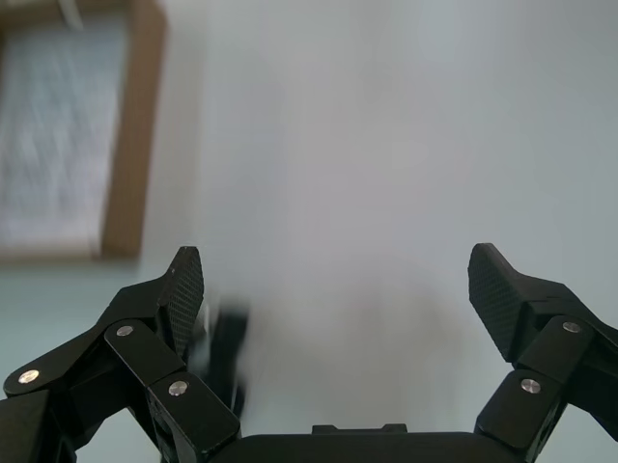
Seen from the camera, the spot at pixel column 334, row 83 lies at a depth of 338 millimeters.
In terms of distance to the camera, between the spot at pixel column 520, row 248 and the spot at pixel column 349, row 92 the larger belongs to the spot at pixel column 349, row 92.
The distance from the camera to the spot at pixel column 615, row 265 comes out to 269 millimeters.
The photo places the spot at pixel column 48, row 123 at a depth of 374 millimeters.
